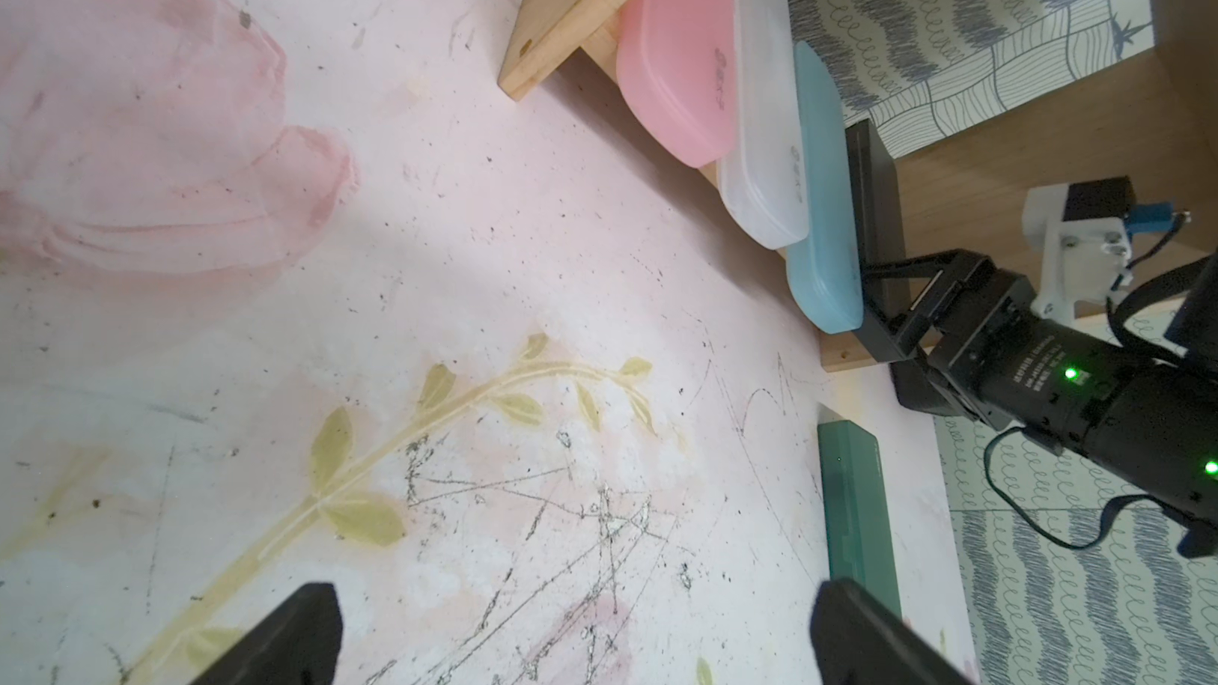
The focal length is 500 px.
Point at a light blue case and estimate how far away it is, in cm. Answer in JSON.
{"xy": [823, 259], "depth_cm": 31.1}
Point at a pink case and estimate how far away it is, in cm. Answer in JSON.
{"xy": [678, 19], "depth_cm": 24.6}
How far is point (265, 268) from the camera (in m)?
0.174
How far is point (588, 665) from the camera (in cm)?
22.7
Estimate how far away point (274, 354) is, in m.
0.170
